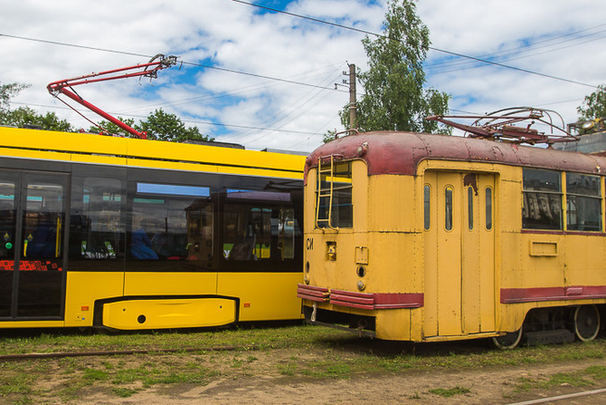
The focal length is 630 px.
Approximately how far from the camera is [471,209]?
946cm

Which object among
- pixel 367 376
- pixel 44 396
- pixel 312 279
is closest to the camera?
pixel 44 396

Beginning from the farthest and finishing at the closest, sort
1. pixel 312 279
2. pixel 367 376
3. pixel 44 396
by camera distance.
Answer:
pixel 312 279
pixel 367 376
pixel 44 396

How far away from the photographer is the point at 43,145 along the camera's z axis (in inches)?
396

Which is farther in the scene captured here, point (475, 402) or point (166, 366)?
point (166, 366)

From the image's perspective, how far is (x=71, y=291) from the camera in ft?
32.9

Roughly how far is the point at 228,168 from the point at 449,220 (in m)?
4.34

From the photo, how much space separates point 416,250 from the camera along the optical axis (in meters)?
8.91

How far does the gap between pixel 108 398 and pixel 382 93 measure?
77.4ft

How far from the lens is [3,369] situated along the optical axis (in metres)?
7.79

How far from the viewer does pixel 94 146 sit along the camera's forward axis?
10463 millimetres

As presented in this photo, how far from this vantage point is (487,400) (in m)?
6.94

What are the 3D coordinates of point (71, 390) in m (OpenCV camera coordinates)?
(-2.54, 2.05, 6.88)

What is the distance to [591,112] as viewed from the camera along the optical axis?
138ft

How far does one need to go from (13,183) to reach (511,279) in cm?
791

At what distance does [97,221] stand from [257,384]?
14.6ft

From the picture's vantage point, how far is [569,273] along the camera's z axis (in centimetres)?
1050

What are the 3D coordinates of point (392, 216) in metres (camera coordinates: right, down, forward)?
(1.26, 0.20, 8.89)

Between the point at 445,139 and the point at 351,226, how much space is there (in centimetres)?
197

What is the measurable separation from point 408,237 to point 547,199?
2967 mm

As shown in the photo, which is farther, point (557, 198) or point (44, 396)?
point (557, 198)

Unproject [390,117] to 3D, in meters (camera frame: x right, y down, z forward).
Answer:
(3.95, -3.85, 28.32)

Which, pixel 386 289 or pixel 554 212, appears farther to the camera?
pixel 554 212
